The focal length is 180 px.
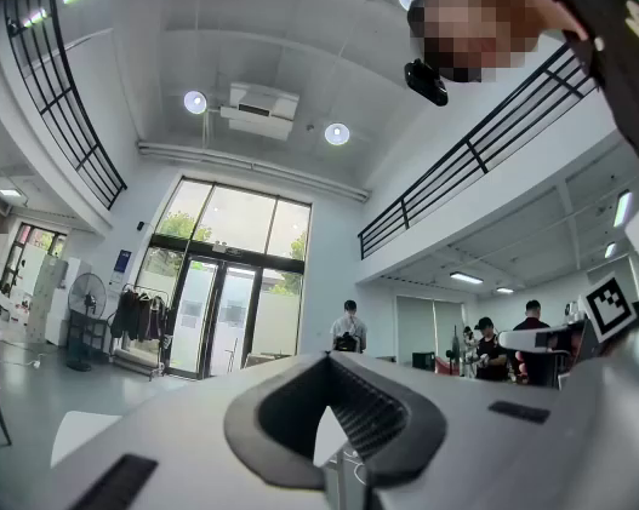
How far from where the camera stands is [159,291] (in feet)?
9.153

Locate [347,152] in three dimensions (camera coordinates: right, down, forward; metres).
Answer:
(0.723, -2.724, 4.424)

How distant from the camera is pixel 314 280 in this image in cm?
382.8

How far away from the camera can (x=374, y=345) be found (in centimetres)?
367.9

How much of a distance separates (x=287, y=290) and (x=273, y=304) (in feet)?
1.428

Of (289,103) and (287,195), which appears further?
(287,195)

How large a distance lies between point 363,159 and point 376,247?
2.529 m

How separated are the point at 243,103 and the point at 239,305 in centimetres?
378.6

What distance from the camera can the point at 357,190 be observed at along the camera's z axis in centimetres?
450.5

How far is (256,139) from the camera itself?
422.5 cm

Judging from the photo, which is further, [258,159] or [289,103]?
[258,159]

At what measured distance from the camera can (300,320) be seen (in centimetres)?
347.5

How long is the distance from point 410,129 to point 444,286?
4315 mm

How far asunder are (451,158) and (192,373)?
19.247 ft

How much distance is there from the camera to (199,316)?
120.20 inches

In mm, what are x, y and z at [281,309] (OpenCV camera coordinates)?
(-775, 1121, 3616)

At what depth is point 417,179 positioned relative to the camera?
2.849 meters

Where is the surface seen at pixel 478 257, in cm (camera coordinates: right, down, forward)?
(312.1, 3.0, 290.5)

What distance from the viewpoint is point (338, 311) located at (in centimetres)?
374.0

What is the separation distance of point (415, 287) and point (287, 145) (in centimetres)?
513.4
